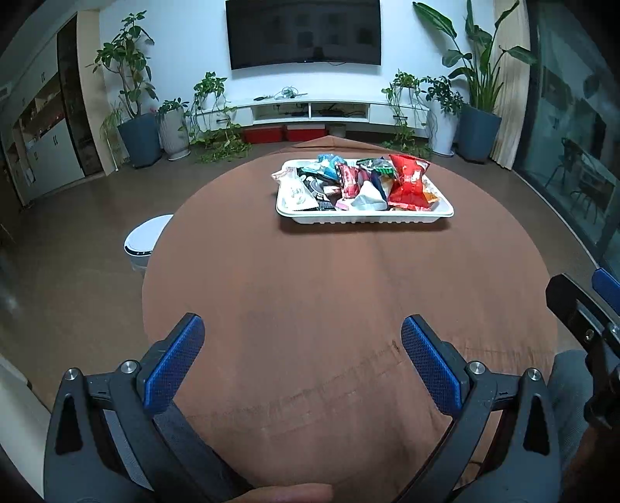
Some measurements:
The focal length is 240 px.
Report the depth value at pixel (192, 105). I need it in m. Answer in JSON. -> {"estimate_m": 1.738}
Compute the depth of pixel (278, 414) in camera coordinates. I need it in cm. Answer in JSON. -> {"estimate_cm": 16.5}
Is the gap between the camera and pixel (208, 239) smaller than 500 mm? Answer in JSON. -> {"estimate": true}
